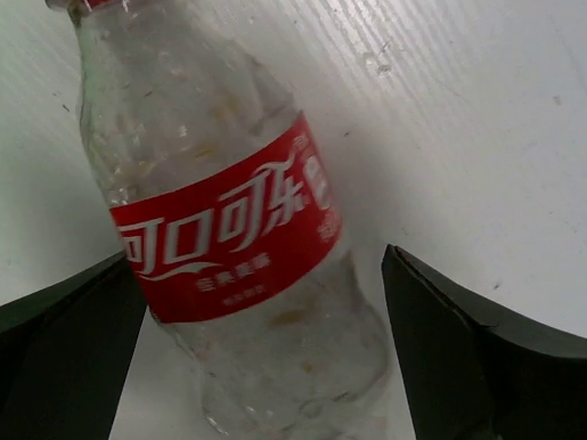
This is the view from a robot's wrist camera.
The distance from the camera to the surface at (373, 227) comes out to 16 cm.
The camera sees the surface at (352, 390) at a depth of 13 cm.
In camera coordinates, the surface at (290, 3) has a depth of 13 cm.
